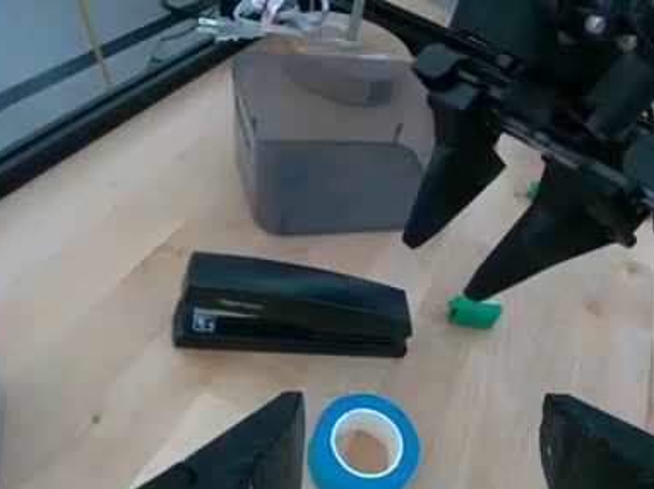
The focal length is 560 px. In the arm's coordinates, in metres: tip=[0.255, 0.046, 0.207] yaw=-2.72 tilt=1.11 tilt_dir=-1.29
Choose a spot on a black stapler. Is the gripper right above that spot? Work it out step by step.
Black stapler: pixel (295, 320)
Spot straight below the gripper: below the image
Offset right in the image ~ -0.011 m
Offset up in the image ~ 0.173 m
Image right, in the arm's axes = (cos(yaw), sin(yaw)) = (cos(-2.72), sin(-2.72)) = (-0.912, -0.409)
Image up, in the arm's axes = (-sin(yaw), cos(yaw)) = (0.409, -0.912)
Move = offset right * image right + offset up * image up = -0.011 * (-0.912, -0.409) + 0.173 * (0.409, -0.912) = (0.081, -0.153) m
Goal = tip + move = (0.255, 0.046) + (0.081, -0.153) = (0.336, -0.107) m
Distance to move = sqrt(0.081**2 + (-0.153)**2) = 0.173 m
Lined up (within 0.02 m)? 0.173 >= 0.02, so no
